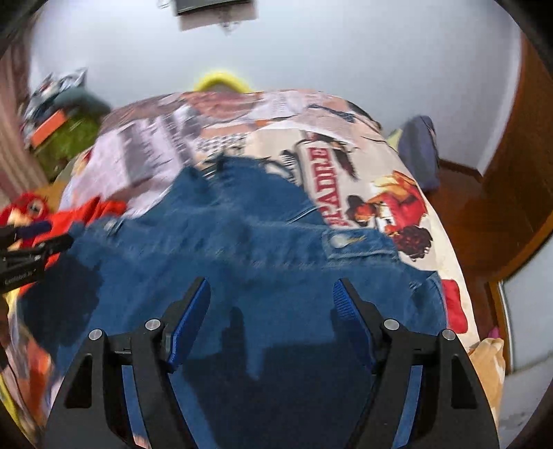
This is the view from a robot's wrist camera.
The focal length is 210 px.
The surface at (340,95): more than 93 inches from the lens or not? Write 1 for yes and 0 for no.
0
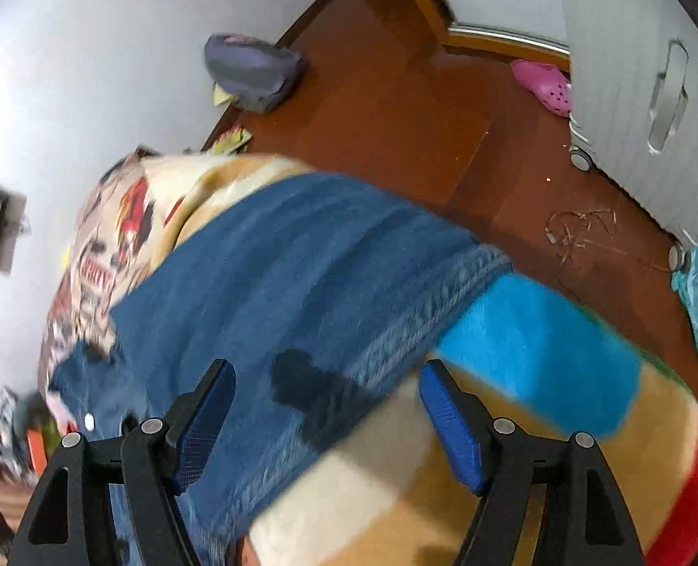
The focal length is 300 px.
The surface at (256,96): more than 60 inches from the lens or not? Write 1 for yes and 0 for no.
0
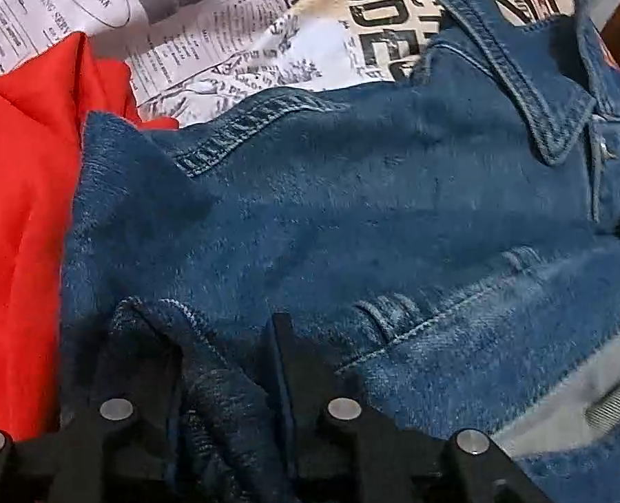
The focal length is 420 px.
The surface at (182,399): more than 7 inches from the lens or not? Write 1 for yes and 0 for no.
0
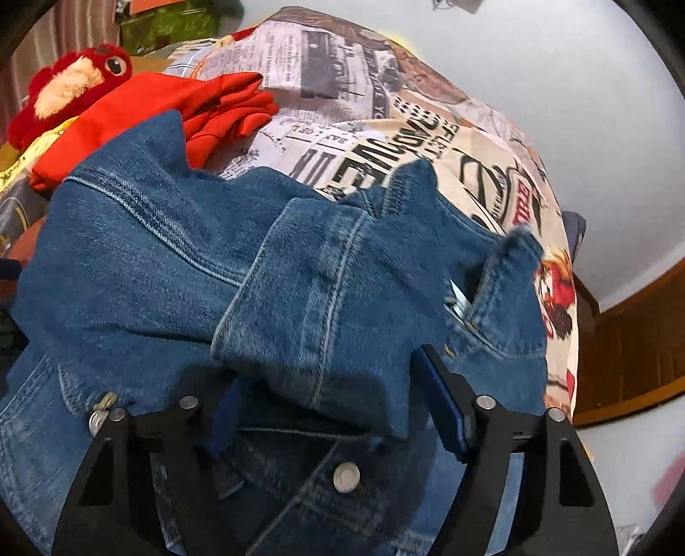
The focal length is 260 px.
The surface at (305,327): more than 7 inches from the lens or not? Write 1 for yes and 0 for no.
0
